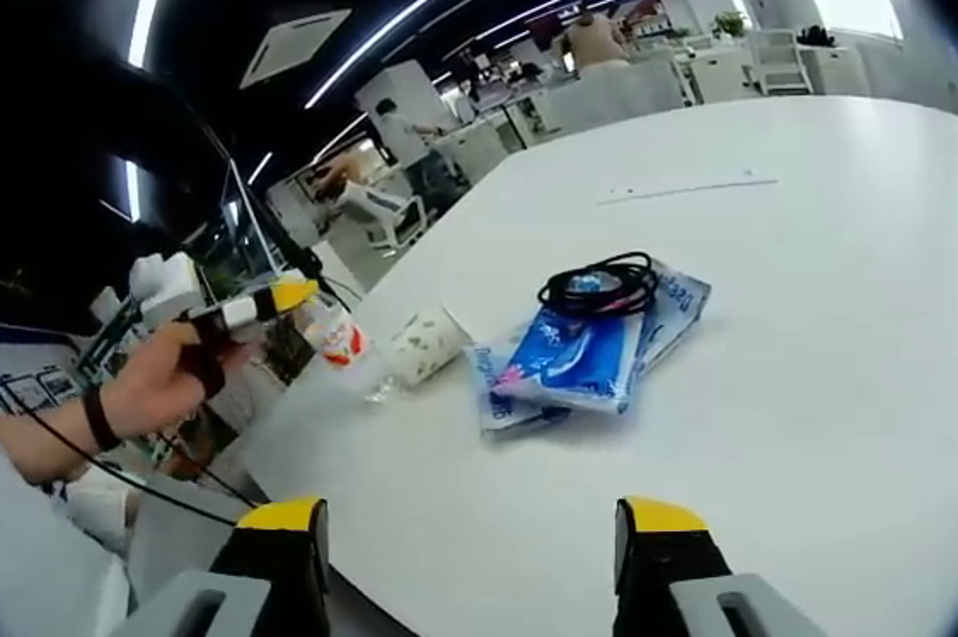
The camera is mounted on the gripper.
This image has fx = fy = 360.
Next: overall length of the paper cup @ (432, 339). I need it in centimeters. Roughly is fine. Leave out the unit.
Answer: 8
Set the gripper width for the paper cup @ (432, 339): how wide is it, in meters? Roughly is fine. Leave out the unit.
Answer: 0.06
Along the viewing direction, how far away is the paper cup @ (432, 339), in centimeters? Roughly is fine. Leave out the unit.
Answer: 35
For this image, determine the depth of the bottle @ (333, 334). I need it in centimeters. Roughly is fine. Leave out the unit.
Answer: 37
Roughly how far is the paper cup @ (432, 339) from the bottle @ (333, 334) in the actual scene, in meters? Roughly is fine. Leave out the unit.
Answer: 0.11
